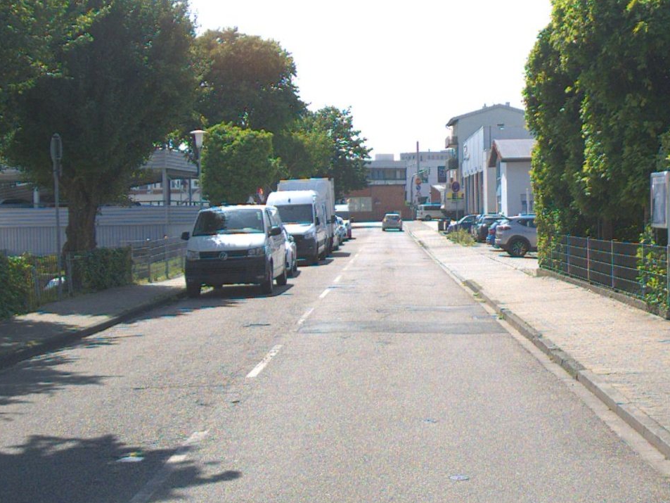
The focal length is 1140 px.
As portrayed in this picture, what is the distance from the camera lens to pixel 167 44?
26.5 m

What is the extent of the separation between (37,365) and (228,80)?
49.9 meters

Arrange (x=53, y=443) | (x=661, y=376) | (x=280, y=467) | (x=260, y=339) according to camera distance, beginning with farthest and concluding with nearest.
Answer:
(x=260, y=339) → (x=661, y=376) → (x=53, y=443) → (x=280, y=467)

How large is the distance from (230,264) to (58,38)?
21.3 ft

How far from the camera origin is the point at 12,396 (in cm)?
1141

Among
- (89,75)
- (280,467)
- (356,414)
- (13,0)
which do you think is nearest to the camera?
(280,467)

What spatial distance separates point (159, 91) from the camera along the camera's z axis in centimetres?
2725

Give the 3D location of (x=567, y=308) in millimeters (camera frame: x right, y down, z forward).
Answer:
(3842, 906, 18571)

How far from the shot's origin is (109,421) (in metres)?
9.48

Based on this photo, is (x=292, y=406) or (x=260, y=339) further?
(x=260, y=339)

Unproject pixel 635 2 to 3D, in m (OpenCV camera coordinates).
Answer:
(4.84, -3.82, 17.90)

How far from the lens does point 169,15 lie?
27.5 m

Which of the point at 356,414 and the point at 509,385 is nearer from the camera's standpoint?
the point at 356,414

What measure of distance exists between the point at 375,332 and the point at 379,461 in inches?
349

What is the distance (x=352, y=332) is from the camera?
646 inches

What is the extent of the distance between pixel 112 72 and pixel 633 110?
38.8 ft

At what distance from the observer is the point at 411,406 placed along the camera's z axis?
32.0ft

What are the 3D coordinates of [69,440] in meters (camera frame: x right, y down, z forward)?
(-1.98, 1.35, 8.77)

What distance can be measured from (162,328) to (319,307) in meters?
3.63

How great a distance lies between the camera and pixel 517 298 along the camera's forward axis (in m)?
21.5

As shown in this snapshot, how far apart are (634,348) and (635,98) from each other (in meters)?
6.70

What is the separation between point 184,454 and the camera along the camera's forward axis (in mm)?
8028

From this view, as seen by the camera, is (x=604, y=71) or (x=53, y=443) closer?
(x=53, y=443)
